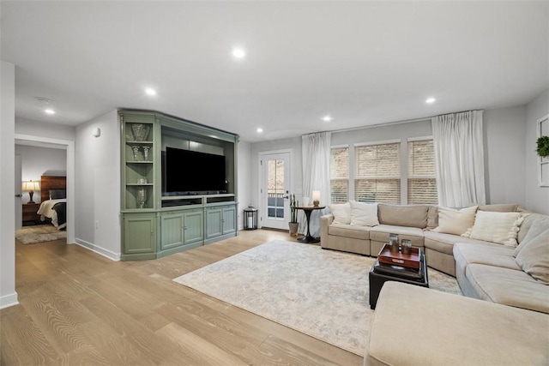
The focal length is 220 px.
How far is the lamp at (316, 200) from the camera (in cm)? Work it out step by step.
Opposite edges: (316, 190), (316, 207)
True size ~ 37.9 cm
Size in the image = 207 - 190 = 17 px
Depth = focal length * true size / size in the image = 220 * 37.9 / 17 = 490.5 cm
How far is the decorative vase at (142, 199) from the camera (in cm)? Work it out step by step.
Opposite edges: (141, 187), (141, 208)
True size ~ 36.3 cm
Size in the image = 208 - 187 = 21 px
Depth = focal length * true size / size in the image = 220 * 36.3 / 21 = 380.3 cm
